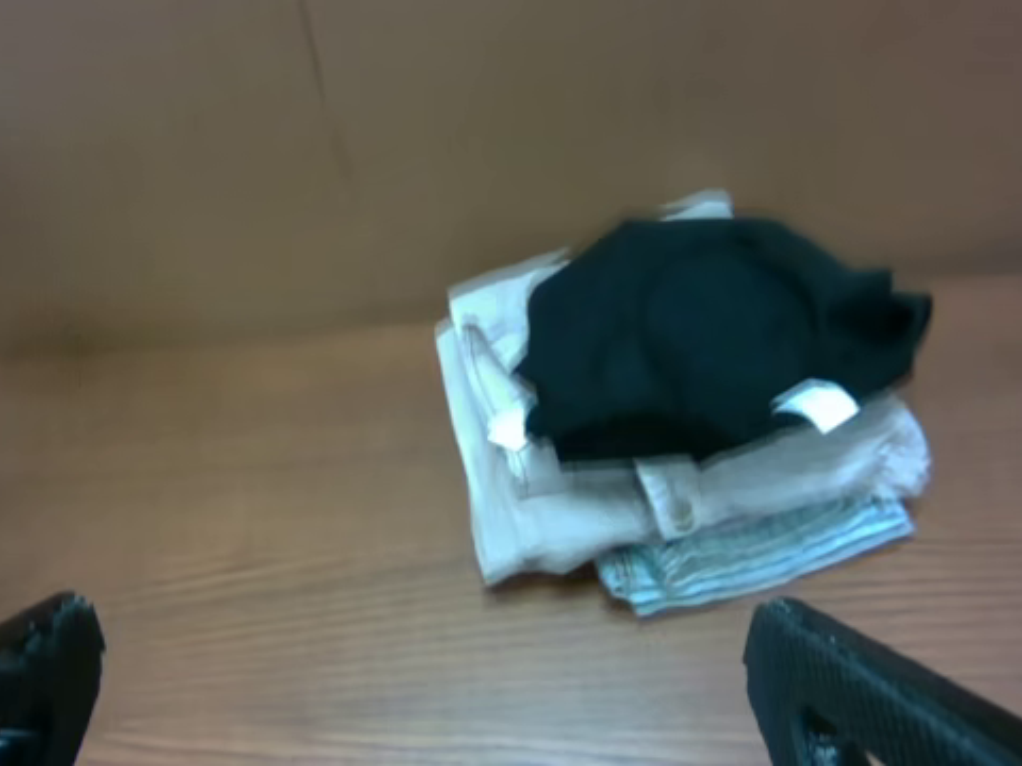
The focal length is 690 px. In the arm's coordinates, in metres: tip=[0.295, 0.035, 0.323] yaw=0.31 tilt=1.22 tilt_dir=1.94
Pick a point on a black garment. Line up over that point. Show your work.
Black garment: pixel (705, 311)
Spot straight below the gripper: below the image
Gap right in the image ~ 0.138 m
Gap up in the image ~ 0.275 m
Image right, in the arm's axes = (cos(yaw), sin(yaw)) = (cos(0.31), sin(0.31)) = (0.952, 0.305)
Image up, in the arm's axes = (-sin(yaw), cos(yaw)) = (-0.305, 0.952)
Move = gap right * image right + gap up * image up = 0.138 * (0.952, 0.305) + 0.275 * (-0.305, 0.952) = (0.048, 0.304) m
Target = tip + move = (0.295, 0.035) + (0.048, 0.304) = (0.343, 0.339) m
Length of the move = sqrt(0.048**2 + 0.304**2) = 0.308 m
Lined up before moving (within 0.02 m)? 0.308 >= 0.02, so no
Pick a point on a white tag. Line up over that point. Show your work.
White tag: pixel (814, 401)
Spot straight below the gripper: below the image
Gap right in the image ~ 0.182 m
Gap up in the image ~ 0.215 m
Image right, in the arm's axes = (cos(yaw), sin(yaw)) = (cos(0.31), sin(0.31)) = (0.952, 0.305)
Image up, in the arm's axes = (-sin(yaw), cos(yaw)) = (-0.305, 0.952)
Move = gap right * image right + gap up * image up = 0.182 * (0.952, 0.305) + 0.215 * (-0.305, 0.952) = (0.108, 0.260) m
Target = tip + move = (0.295, 0.035) + (0.108, 0.260) = (0.403, 0.295) m
Length of the move = sqrt(0.108**2 + 0.260**2) = 0.282 m
Lined up before moving (within 0.02 m)? 0.282 >= 0.02, so no
